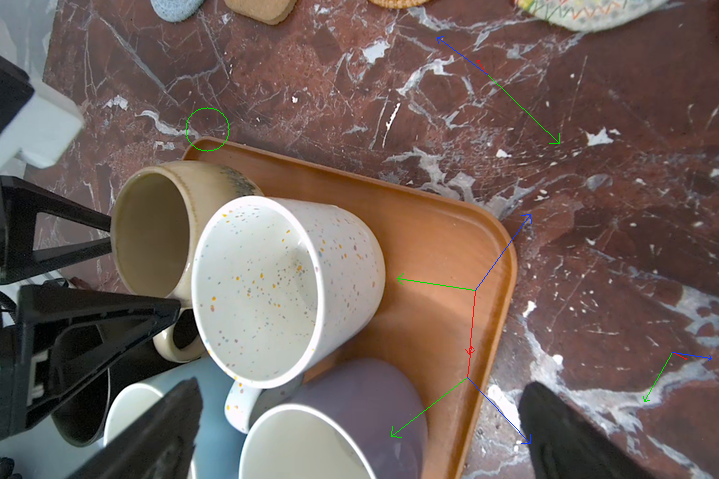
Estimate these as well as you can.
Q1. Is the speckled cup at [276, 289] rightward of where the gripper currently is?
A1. no

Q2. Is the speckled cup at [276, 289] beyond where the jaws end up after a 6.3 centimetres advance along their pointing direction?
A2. yes

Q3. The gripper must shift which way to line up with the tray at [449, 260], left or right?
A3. right

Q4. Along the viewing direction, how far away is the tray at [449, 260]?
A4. 21.1 centimetres

